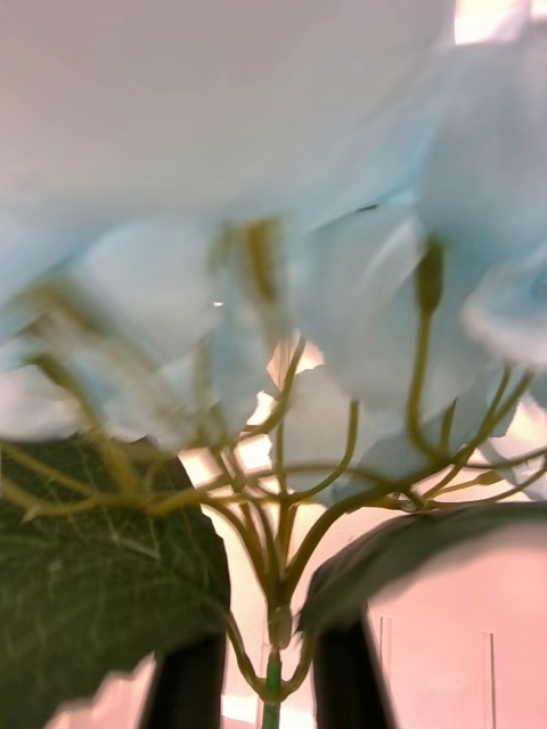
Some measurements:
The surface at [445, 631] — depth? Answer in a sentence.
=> The distance from the camera to the surface at [445, 631] is 21.7 cm.
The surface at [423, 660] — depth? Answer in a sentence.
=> The distance from the camera to the surface at [423, 660] is 21.7 cm.
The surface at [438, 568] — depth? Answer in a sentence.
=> The distance from the camera to the surface at [438, 568] is 22.4 cm.
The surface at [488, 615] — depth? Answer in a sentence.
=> The distance from the camera to the surface at [488, 615] is 21.4 cm.
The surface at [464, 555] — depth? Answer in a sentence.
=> The distance from the camera to the surface at [464, 555] is 22.3 cm.
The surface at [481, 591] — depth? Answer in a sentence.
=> The distance from the camera to the surface at [481, 591] is 21.7 cm.
